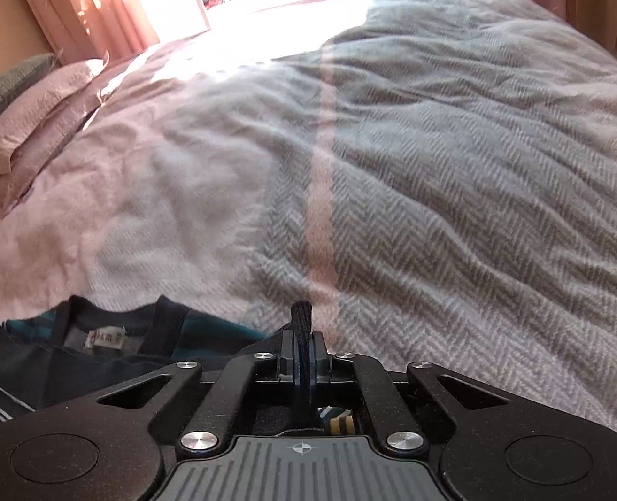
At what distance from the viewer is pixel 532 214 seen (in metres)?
0.25

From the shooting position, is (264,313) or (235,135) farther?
(235,135)

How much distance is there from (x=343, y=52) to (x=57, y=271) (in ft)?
1.86

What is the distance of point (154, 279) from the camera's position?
0.32 m

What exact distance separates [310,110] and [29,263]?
480 mm

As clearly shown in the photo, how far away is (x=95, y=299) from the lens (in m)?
0.32

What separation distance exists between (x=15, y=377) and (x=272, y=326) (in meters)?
0.27

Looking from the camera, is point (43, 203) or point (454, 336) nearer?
point (454, 336)

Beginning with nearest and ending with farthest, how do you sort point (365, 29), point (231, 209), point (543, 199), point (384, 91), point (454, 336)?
point (454, 336)
point (543, 199)
point (231, 209)
point (384, 91)
point (365, 29)

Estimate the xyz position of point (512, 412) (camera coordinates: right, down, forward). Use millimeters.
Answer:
(44, 35, 61)

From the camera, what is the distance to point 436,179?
0.972ft

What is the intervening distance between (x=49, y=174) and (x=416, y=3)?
0.95 metres

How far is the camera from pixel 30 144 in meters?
0.63

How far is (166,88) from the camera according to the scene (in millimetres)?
694

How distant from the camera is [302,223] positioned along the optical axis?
308 millimetres

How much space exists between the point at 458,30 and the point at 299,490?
73.2cm

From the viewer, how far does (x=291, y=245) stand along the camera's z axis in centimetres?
29.9

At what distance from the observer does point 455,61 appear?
0.45 meters

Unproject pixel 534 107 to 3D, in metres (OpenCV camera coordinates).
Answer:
(0.279, -0.177, 0.342)

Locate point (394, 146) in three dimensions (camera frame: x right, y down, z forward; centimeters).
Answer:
(8.8, -10.7, 34.2)

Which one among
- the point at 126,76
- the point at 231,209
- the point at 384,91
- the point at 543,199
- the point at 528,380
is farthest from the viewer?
the point at 126,76

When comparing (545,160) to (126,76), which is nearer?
(545,160)

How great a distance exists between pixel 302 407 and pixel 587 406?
0.19 m
